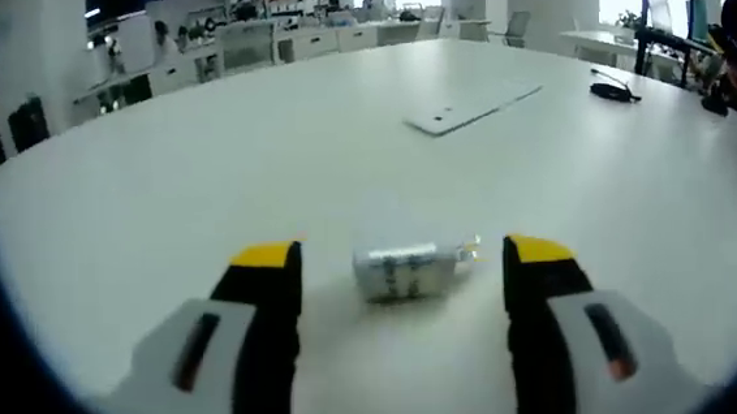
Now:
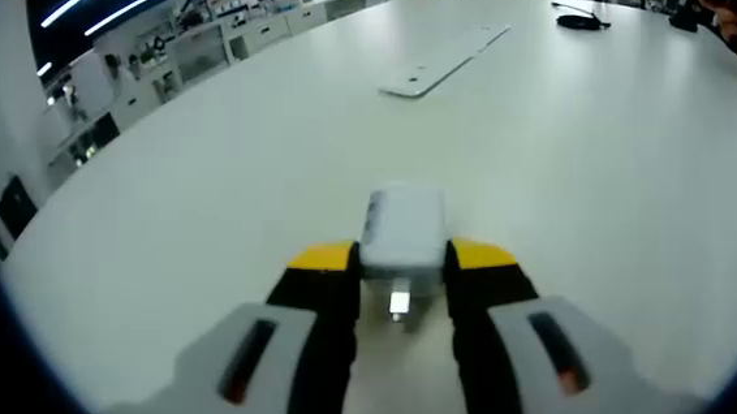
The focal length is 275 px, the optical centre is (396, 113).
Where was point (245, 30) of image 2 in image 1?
[296, 35]
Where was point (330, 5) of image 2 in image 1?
[382, 31]
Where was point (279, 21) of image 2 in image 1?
[330, 34]
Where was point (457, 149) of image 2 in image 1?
[459, 189]
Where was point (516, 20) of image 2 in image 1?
[552, 80]
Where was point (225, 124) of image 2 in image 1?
[255, 118]
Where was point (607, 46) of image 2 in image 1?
[633, 118]
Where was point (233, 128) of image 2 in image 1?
[262, 123]
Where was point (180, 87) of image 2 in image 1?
[221, 72]
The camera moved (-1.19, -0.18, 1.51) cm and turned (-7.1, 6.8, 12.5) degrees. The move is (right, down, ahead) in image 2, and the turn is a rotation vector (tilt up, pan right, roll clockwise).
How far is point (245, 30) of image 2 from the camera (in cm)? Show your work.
Same point in image 1: (296, 35)
Lens distortion: too large to triangulate
Estimated depth ~ 174.9 cm
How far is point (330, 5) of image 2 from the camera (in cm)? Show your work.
Same point in image 1: (382, 31)
Lens distortion: too large to triangulate
Estimated depth ~ 237.7 cm
